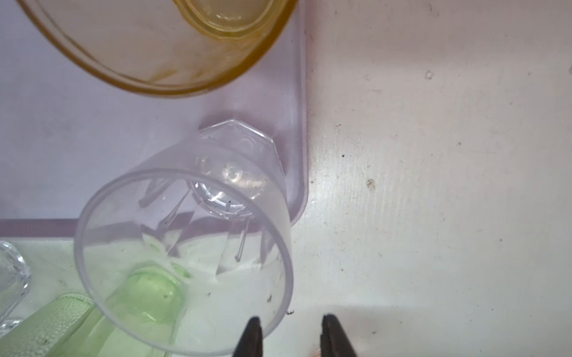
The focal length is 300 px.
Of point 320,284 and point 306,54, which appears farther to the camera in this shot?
point 320,284

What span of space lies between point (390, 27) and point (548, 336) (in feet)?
0.845

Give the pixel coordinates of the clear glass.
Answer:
[183,248]

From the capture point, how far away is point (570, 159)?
181 millimetres

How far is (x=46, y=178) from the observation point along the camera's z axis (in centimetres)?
20.5

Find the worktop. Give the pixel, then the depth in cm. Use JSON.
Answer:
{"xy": [525, 173], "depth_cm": 18.6}

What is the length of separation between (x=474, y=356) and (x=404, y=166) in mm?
180

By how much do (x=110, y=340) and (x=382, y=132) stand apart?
0.648ft

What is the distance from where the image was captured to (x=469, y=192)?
0.194 m

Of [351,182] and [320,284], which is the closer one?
[351,182]

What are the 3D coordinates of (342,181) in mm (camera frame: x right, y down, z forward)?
(36, 1, 195)

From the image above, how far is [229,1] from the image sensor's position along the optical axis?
15.2 cm

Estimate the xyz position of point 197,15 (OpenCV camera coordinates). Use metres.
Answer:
(-0.047, -0.082, 0.155)

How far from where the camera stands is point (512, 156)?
0.597 feet

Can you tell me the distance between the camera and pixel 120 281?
0.129 meters

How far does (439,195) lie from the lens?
19.6 centimetres

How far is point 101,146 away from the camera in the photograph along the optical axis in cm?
19.3

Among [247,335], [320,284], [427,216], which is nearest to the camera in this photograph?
[247,335]

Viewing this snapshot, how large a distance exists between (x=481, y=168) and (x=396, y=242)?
70mm
